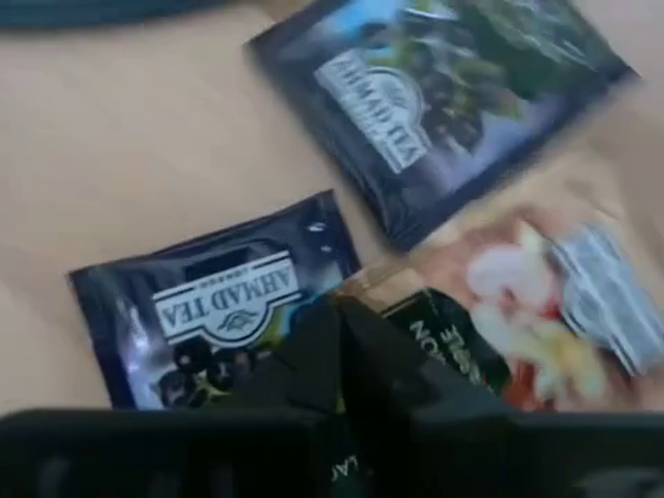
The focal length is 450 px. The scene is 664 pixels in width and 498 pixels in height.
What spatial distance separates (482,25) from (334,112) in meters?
0.046

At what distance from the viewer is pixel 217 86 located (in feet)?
0.368

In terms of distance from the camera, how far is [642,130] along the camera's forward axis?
0.128 metres

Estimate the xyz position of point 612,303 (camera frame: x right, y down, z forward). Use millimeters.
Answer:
(70, 14, 118)

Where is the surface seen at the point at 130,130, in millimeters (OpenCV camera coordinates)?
(-50, -29, 108)

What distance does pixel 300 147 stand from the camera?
0.114m

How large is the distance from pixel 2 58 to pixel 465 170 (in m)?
0.119

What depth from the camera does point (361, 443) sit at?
0.278 feet

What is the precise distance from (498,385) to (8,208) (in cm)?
12.4

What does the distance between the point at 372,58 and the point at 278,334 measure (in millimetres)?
72

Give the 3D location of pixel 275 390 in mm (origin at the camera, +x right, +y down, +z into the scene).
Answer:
(-8, 19, 61)

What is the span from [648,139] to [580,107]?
2.3 cm

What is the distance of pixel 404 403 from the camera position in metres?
0.062

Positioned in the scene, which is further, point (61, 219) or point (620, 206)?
point (620, 206)

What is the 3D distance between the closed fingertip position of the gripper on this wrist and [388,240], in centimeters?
2.4

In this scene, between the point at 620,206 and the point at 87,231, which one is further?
the point at 620,206

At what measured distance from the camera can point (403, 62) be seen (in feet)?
0.378

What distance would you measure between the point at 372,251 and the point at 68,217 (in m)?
0.075

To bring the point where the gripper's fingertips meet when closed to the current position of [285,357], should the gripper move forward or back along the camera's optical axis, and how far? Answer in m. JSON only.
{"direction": "back", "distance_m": 0.038}

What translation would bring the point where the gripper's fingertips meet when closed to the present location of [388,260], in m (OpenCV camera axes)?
(0.011, -0.016, 0.001)

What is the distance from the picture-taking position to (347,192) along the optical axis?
0.114 m

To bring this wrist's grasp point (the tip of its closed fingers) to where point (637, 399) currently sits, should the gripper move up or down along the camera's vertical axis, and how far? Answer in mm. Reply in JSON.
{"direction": "down", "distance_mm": 19}

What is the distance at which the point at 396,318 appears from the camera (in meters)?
0.105

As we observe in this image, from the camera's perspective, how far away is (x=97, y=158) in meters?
0.106
